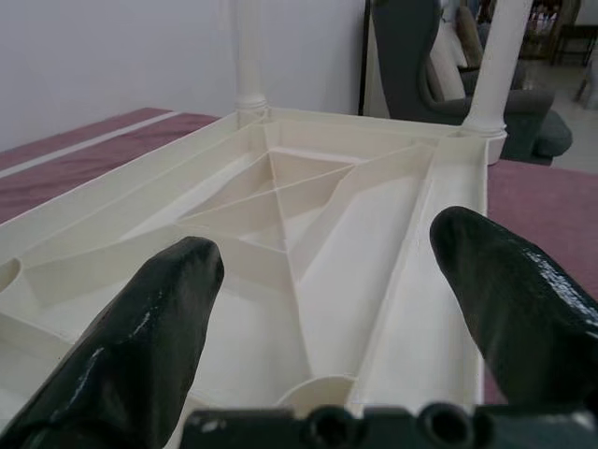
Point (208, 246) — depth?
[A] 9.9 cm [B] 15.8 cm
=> A
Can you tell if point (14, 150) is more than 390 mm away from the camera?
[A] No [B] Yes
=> B
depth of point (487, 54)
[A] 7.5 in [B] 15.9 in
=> B
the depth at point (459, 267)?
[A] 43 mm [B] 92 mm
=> B
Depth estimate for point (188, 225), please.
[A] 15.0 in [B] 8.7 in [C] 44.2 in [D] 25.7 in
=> B
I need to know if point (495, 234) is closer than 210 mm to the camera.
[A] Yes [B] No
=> A
